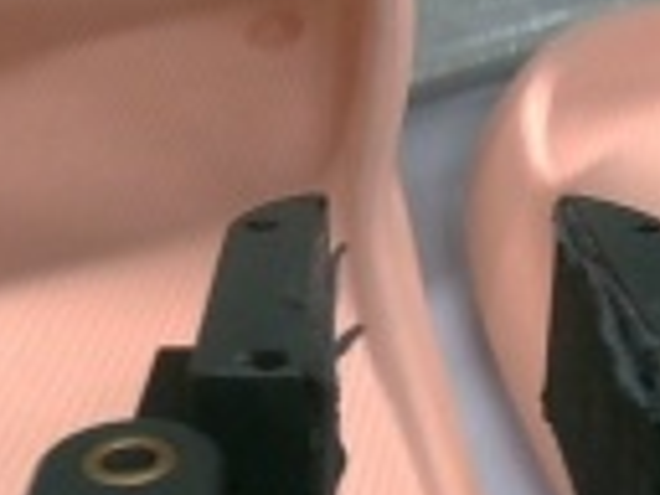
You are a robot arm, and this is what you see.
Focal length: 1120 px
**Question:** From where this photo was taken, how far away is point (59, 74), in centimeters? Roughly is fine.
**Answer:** 20 centimeters.

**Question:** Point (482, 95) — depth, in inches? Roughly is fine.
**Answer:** 10 inches, roughly.

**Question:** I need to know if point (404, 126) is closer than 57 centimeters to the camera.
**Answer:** Yep

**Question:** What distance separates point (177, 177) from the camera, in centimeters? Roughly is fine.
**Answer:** 21 centimeters or so.

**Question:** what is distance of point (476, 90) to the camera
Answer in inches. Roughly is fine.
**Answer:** Roughly 10 inches.

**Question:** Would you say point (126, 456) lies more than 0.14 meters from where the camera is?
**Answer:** Nope

